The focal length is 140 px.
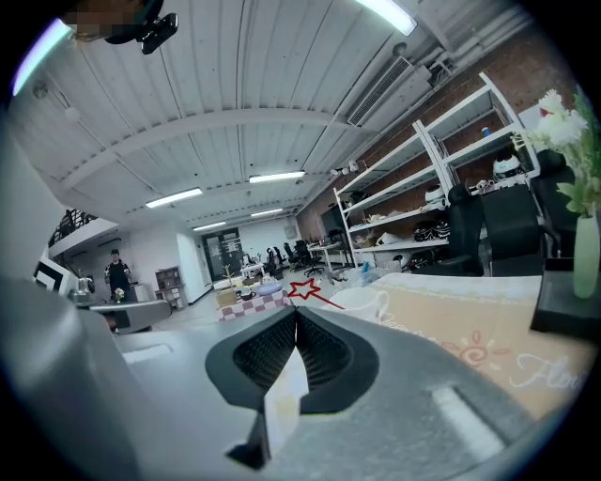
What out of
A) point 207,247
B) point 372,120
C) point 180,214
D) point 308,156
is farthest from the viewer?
point 207,247

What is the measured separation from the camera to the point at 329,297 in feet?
7.54

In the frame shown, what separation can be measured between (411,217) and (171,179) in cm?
453.3

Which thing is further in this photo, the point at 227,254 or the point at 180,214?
the point at 227,254

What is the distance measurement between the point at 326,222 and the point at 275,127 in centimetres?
273.8

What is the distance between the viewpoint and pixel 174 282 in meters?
3.44

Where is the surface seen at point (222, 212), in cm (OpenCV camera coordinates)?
(-269.2, -84.7, 473.8)

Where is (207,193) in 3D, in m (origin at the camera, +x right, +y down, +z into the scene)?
(-2.217, -1.046, 3.092)

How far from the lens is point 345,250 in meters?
3.57

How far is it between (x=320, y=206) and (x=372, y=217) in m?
2.69

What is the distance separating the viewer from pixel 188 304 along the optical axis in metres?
3.46

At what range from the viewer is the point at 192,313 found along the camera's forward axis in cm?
281.1

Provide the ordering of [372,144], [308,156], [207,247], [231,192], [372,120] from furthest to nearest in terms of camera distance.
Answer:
[207,247] → [231,192] → [308,156] → [372,144] → [372,120]

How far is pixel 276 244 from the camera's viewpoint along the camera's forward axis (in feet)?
17.85

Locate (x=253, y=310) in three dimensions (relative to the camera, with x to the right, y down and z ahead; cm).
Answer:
(-36.4, 62.2, 107.7)

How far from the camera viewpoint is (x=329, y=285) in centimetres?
286.8

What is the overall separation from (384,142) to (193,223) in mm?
5949

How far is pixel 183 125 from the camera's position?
3.858 feet

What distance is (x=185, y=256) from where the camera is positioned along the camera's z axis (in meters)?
3.92

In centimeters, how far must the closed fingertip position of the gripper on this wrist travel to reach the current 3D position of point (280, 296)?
116.0

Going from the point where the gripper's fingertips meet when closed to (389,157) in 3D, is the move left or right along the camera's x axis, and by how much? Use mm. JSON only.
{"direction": "right", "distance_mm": 1294}

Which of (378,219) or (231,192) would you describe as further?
(231,192)

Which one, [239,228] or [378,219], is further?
[239,228]

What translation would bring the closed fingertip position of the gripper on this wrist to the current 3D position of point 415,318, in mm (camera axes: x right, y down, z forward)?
(259, 122, 115)

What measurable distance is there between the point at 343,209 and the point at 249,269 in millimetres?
2671

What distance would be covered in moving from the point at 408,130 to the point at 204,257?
6.64m

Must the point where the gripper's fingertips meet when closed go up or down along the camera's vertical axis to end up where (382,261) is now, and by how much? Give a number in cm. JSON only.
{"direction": "down", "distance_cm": 49.9}
